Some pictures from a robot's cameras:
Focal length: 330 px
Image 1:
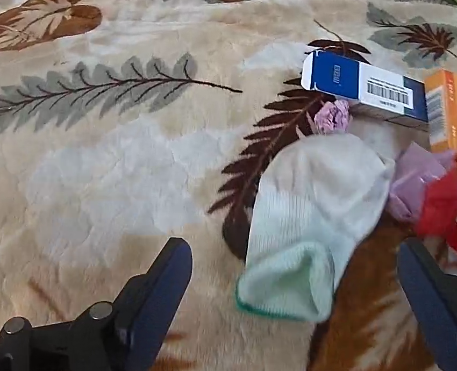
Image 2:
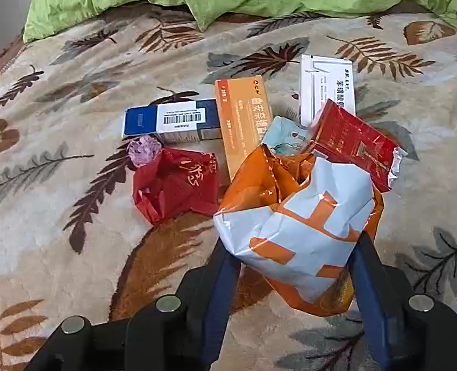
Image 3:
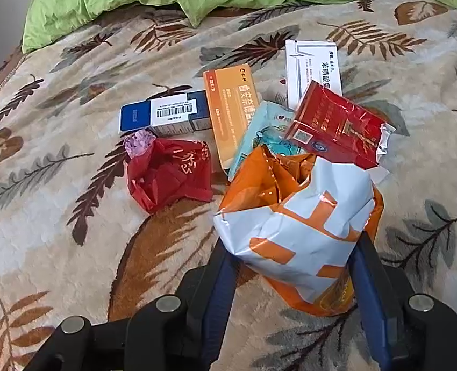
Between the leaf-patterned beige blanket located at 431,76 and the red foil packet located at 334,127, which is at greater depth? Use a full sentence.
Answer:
Seen from the camera, of the leaf-patterned beige blanket located at 431,76 and the red foil packet located at 334,127 the further one is the leaf-patterned beige blanket.
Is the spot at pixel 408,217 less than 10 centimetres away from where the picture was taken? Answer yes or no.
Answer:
No.
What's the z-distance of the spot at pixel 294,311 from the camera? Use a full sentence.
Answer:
In camera coordinates, the spot at pixel 294,311 has a depth of 19.4 centimetres.
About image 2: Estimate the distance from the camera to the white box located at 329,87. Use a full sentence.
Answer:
The white box located at 329,87 appears at a camera distance of 28.9 centimetres.
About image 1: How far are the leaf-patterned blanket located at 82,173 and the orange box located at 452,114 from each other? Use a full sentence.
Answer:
The 3D distance between the leaf-patterned blanket located at 82,173 and the orange box located at 452,114 comes to 25.0 centimetres.
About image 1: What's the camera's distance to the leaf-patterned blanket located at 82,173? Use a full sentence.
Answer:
Seen from the camera, the leaf-patterned blanket located at 82,173 lies at a depth of 18.5 centimetres.
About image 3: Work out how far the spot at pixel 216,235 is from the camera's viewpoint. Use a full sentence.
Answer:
As far as I can tell, the spot at pixel 216,235 is 24.5 centimetres from the camera.
